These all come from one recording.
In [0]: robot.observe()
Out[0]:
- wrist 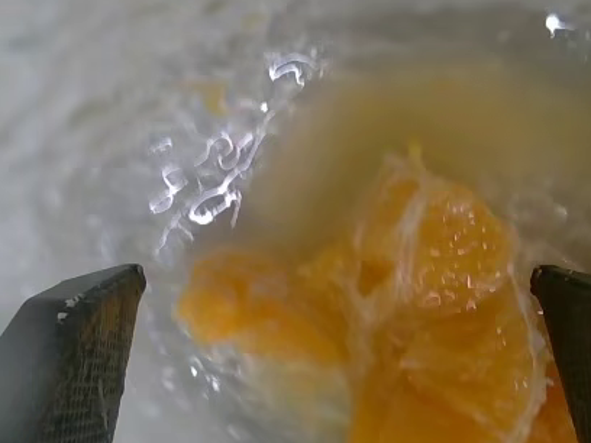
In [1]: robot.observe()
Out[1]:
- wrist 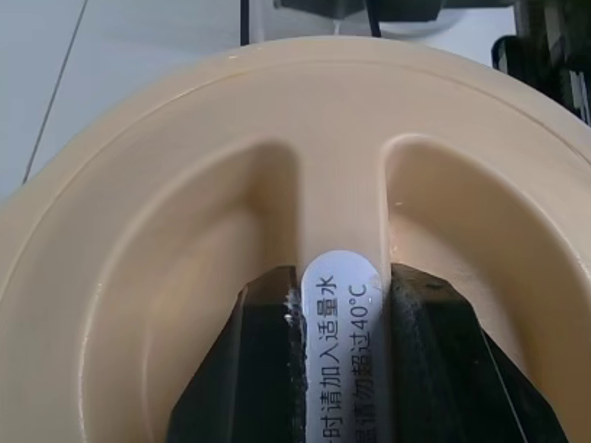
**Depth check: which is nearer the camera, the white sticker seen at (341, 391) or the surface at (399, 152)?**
the white sticker seen at (341, 391)

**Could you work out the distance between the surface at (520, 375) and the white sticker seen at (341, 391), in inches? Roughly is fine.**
1 inch

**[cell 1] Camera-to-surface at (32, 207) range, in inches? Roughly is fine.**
4 inches

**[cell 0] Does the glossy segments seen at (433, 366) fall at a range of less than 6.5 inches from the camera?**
yep

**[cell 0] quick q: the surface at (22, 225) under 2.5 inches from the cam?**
nope

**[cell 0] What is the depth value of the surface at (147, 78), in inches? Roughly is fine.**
4 inches

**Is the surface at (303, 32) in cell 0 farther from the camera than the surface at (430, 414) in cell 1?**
yep

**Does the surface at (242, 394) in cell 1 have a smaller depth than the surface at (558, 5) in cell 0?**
yep

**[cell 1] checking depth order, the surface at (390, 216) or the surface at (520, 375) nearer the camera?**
the surface at (520, 375)

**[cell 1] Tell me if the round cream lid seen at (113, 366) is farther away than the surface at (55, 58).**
nope

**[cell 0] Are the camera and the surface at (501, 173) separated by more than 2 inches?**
yep

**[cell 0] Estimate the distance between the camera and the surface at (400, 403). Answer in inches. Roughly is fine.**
4 inches

